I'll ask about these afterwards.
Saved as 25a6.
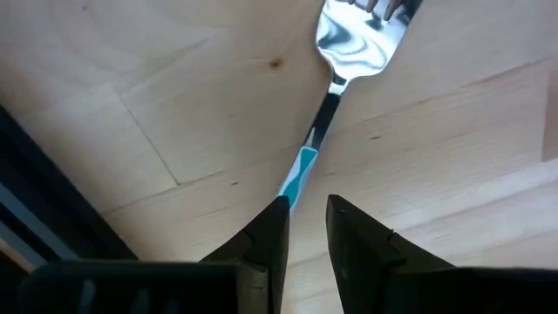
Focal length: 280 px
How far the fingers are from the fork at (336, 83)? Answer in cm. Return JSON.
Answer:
{"value_cm": 4.9}
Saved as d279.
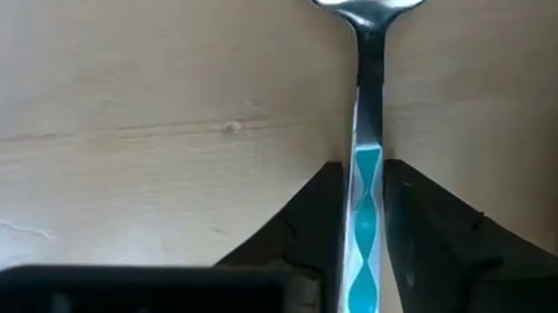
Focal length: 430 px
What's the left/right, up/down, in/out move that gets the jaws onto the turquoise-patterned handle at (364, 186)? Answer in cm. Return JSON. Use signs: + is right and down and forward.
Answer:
{"right_cm": 0.3, "down_cm": 0.2, "forward_cm": -0.1}
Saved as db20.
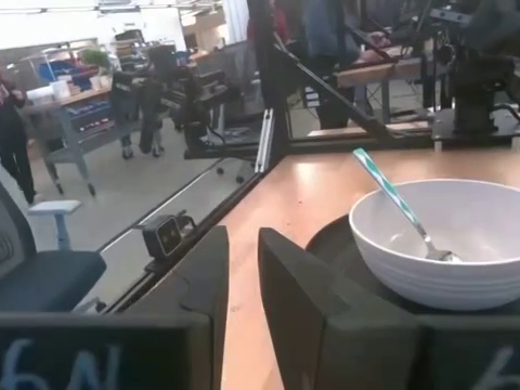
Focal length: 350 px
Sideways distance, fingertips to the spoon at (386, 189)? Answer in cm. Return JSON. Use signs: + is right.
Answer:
{"right_cm": 16.6}
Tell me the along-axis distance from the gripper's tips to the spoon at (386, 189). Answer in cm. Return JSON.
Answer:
{"value_cm": 23.4}
